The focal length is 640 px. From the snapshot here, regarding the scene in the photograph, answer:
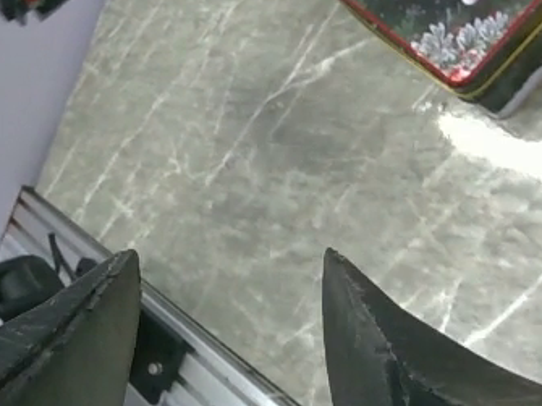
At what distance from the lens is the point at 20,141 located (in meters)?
0.82

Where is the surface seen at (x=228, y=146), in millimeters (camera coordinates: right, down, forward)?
(-41, -55, 612)

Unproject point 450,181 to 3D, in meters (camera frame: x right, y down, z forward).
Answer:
(0.128, -0.015, 0.460)

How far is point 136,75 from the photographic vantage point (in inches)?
28.89

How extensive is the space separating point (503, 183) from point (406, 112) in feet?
0.32

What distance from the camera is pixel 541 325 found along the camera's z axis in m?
0.40

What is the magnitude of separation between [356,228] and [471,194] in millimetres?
95

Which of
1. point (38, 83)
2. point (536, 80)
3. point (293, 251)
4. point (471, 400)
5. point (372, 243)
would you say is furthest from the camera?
point (38, 83)

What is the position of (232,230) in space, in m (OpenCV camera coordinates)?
(-0.036, 0.025, 0.589)

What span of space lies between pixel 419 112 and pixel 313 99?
0.348ft

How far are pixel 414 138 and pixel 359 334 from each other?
40.5 cm

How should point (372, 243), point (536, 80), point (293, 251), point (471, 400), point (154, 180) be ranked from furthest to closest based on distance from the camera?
point (154, 180), point (293, 251), point (372, 243), point (536, 80), point (471, 400)

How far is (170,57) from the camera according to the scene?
698 millimetres

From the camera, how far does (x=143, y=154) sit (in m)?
0.70

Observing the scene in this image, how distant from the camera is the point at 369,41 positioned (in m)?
0.53

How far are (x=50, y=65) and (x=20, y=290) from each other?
362mm

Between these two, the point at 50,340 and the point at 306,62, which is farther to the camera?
the point at 306,62

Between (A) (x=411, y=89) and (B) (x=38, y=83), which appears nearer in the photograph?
(A) (x=411, y=89)

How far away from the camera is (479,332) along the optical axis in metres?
0.43

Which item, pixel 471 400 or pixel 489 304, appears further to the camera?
pixel 489 304

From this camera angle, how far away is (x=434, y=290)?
1.485 ft

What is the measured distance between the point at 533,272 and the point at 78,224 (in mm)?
524

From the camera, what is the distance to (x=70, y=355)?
96mm
